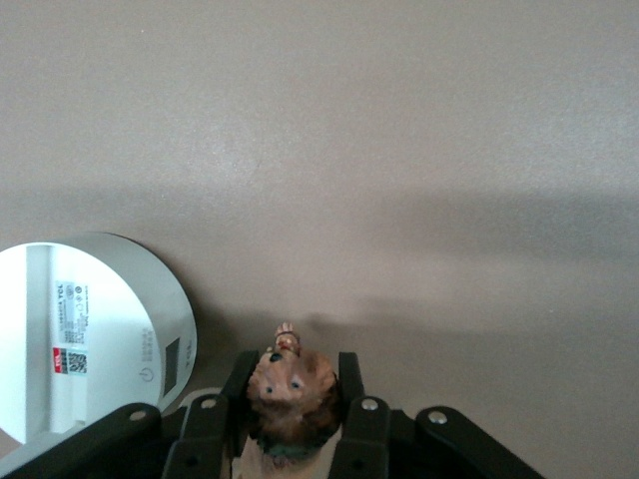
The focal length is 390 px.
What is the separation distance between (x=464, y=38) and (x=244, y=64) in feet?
0.351

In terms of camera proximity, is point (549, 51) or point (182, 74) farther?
point (182, 74)

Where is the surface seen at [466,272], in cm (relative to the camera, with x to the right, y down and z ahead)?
(7.2, 1.5, 19.4)

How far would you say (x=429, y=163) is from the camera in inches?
7.44

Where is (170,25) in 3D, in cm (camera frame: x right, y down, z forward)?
(-7.8, -11.2, 19.7)

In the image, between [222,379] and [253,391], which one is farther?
[222,379]

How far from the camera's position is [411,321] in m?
0.202

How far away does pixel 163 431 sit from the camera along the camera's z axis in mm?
110

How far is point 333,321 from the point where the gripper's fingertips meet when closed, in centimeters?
5.1

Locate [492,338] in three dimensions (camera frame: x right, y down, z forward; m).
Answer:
(0.087, 0.049, 0.197)

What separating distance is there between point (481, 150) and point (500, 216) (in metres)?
0.033

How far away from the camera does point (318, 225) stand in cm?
20.1

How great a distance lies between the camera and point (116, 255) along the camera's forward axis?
196mm

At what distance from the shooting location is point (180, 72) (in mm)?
200

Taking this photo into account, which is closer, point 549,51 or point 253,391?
point 253,391

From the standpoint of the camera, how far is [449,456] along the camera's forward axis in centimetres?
9.6

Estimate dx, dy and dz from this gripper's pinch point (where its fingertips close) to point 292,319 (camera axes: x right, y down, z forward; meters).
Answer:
(-0.006, -0.021, 0.047)

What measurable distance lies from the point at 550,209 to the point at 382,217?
0.080 meters

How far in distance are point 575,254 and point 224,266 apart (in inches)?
7.02

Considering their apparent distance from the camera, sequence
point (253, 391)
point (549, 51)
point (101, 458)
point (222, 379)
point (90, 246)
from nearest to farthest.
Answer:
1. point (101, 458)
2. point (253, 391)
3. point (549, 51)
4. point (90, 246)
5. point (222, 379)

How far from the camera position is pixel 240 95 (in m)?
0.197

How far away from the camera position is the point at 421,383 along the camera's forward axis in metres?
0.206

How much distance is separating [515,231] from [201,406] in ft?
0.522

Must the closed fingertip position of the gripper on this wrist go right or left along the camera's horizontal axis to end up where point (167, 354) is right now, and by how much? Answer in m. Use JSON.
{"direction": "left", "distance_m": 0.068}

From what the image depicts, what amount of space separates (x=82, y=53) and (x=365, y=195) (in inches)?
6.69

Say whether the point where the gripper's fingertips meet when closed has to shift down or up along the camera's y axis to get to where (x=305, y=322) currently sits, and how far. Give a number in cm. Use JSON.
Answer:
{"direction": "up", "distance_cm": 1.9}

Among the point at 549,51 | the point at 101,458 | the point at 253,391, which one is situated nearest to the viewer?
the point at 101,458
